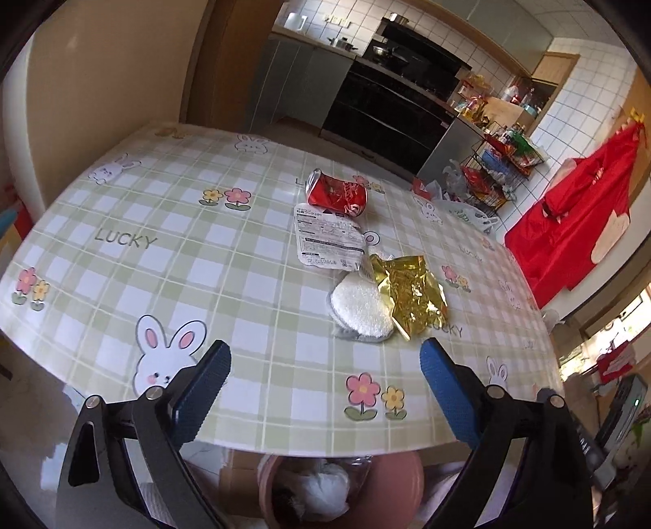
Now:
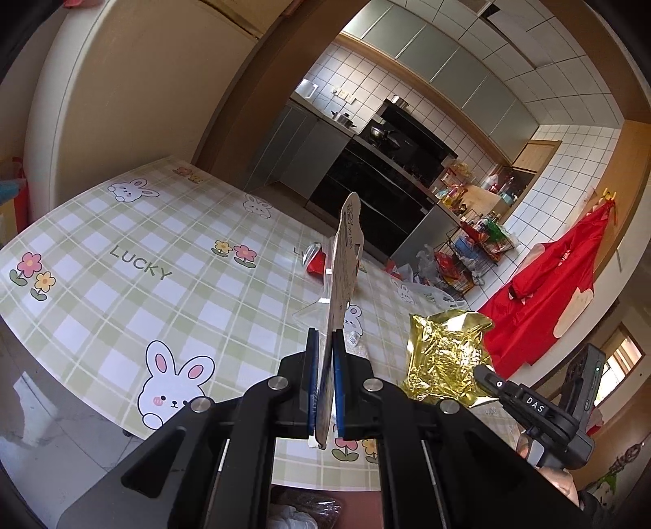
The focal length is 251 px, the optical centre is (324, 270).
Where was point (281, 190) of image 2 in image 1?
[291, 124]
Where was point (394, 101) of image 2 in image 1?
[392, 18]
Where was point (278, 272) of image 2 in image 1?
[277, 208]
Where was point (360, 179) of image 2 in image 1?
[373, 100]
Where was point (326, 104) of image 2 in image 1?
[320, 32]
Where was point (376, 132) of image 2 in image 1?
[380, 51]
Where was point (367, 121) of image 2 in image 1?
[368, 42]
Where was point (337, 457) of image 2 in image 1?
[351, 417]
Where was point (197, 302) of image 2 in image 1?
[185, 262]
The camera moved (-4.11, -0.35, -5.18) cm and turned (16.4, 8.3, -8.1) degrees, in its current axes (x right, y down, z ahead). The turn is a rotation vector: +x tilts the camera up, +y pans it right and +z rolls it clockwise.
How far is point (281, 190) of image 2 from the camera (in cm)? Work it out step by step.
In image 1: (291, 124)
Lens distortion: too large to triangulate
Depth by eye: about 212.2 cm
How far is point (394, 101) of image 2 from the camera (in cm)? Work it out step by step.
In image 1: (392, 18)
Lens distortion: too large to triangulate
Depth by eye: about 198.8 cm
